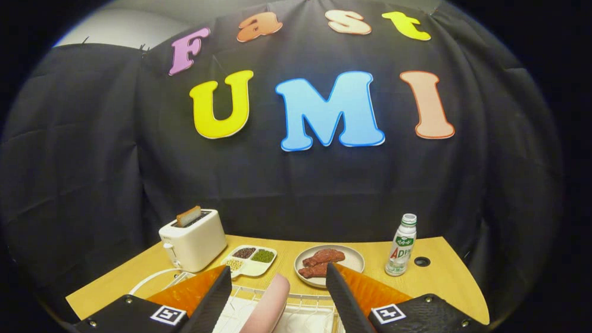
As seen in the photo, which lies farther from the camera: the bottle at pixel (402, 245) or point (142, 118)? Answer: That's point (142, 118).
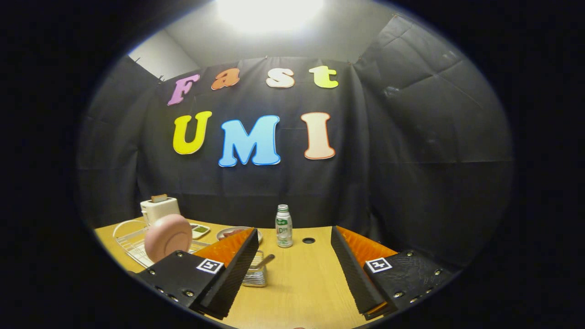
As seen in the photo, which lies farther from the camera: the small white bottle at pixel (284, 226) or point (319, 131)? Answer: That's point (319, 131).
